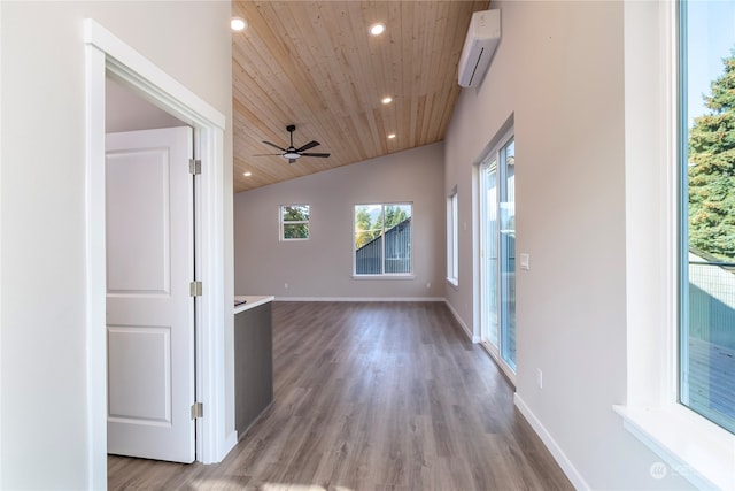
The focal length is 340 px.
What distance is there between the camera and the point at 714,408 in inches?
44.9

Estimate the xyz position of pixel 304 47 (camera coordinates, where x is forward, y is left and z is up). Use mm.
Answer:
(3275, 605, 1908)

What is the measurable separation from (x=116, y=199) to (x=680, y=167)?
2748 millimetres

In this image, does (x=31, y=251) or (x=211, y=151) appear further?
(x=211, y=151)

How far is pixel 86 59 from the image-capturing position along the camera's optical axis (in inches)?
46.6

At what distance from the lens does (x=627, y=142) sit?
52.6 inches

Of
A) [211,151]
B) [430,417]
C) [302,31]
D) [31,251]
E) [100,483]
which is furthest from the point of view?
[302,31]

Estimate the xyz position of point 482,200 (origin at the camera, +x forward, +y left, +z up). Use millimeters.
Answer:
(4332, -1475, 572)

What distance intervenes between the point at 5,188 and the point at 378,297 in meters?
7.26

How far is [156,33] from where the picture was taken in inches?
60.4

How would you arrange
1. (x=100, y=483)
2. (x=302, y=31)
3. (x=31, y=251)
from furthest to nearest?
(x=302, y=31), (x=100, y=483), (x=31, y=251)

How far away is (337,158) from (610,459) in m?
6.72

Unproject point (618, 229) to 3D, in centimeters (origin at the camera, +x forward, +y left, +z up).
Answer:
(139, -103, 7)

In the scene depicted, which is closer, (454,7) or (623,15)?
(623,15)

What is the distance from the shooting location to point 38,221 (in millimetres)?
1022

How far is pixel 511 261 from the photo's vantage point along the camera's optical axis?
3.16 m

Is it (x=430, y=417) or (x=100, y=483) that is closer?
(x=100, y=483)

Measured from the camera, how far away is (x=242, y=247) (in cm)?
842

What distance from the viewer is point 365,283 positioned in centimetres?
798

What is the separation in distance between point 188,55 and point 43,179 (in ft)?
3.50

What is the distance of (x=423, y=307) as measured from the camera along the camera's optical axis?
7098 millimetres

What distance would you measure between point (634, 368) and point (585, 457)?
61cm

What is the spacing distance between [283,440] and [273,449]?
3.6 inches
